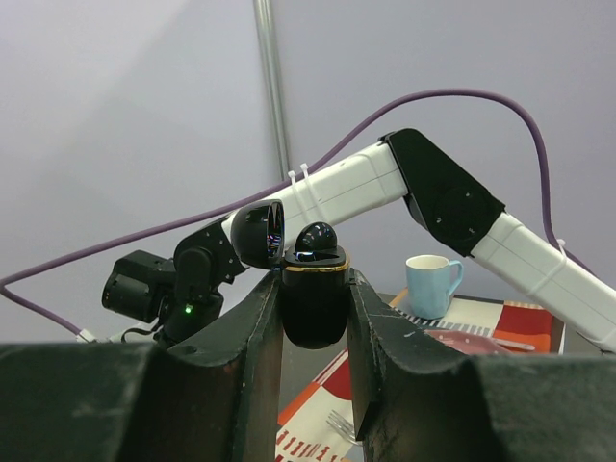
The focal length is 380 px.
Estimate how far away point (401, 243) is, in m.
0.89
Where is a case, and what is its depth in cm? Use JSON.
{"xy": [312, 308], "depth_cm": 12.3}
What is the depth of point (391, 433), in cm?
6.3
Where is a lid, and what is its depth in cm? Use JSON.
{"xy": [261, 234], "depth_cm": 11.8}
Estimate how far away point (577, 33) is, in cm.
61.6
